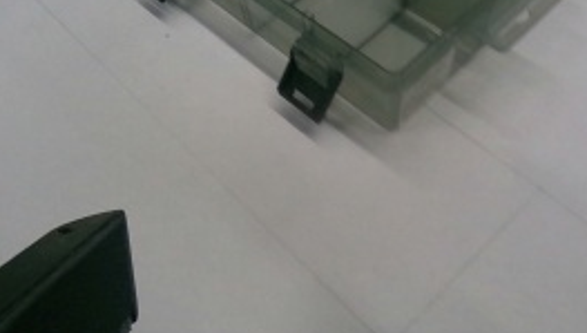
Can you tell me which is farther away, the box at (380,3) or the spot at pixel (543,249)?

box at (380,3)

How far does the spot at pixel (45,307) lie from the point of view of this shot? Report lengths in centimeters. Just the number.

6.6

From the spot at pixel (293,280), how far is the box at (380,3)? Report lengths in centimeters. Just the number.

13.7

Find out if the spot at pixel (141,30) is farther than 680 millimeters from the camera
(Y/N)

N

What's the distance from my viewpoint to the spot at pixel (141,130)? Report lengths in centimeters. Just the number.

24.3

